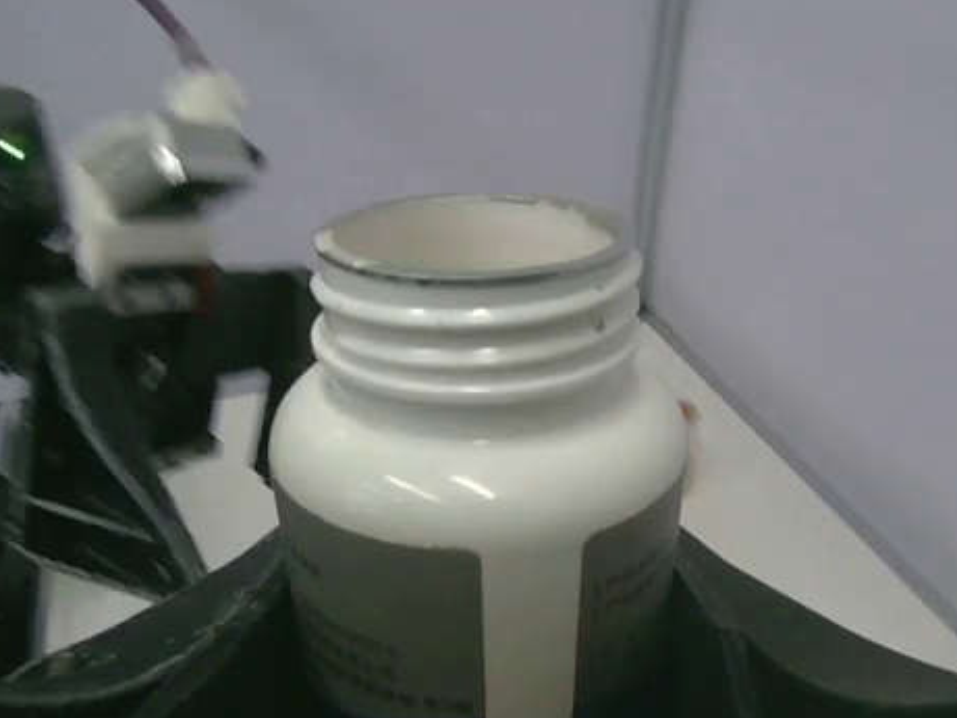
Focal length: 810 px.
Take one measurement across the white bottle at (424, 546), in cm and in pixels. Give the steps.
True span ~ 4.5 cm
Edges: (287, 541), (671, 557)
Span in pixels = sqrt((671 - 287)**2 + (557 - 541)**2) = 384 px
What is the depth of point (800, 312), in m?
0.818
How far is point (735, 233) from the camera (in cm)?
89.3
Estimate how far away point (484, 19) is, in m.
0.840
